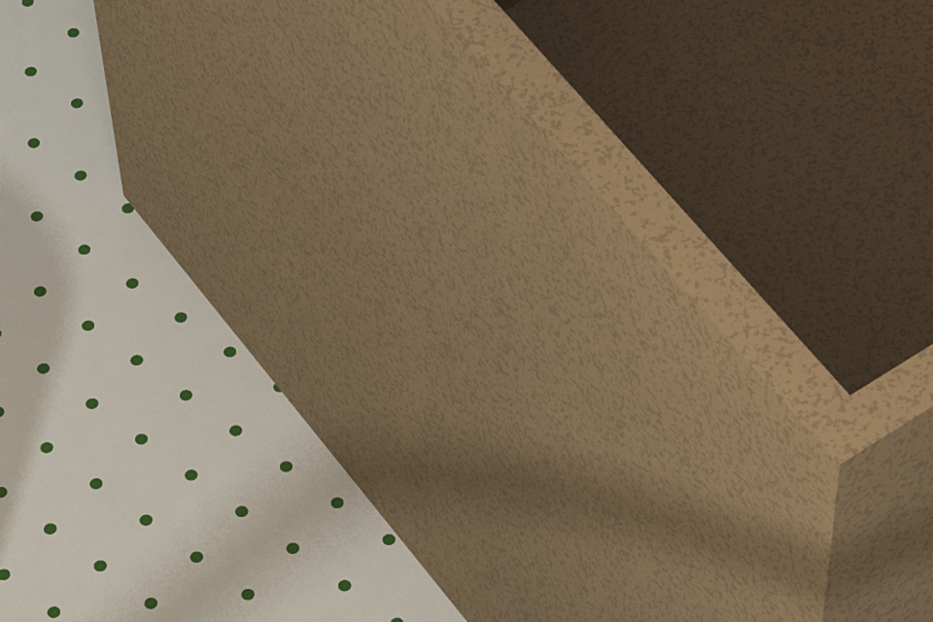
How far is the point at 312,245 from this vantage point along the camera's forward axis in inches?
33.84

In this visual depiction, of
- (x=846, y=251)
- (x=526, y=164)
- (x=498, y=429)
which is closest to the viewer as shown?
(x=526, y=164)

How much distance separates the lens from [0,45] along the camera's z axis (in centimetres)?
99.7

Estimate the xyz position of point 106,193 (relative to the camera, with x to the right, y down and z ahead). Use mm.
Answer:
(-87, -28, 972)

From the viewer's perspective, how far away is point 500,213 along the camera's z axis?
748mm

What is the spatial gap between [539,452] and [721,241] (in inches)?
6.71

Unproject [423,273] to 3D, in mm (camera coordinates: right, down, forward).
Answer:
(-9, -7, 805)

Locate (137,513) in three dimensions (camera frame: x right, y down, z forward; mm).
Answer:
(-75, 46, 921)

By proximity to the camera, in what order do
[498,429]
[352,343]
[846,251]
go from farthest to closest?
1. [846,251]
2. [352,343]
3. [498,429]

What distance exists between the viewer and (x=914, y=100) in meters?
0.979

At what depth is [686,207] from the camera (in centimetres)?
96.2

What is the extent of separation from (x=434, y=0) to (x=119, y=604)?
233 millimetres

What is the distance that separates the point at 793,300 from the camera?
94.7 cm

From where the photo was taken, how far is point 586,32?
0.992 m

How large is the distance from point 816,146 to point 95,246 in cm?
17.5

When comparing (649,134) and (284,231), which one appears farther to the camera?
(649,134)

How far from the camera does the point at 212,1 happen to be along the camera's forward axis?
0.833 metres

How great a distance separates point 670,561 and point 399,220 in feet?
0.298

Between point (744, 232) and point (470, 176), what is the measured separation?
21.7cm

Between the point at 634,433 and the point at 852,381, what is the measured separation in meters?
0.197

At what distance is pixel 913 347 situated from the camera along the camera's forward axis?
93.9cm

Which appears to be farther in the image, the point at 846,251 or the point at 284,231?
the point at 846,251
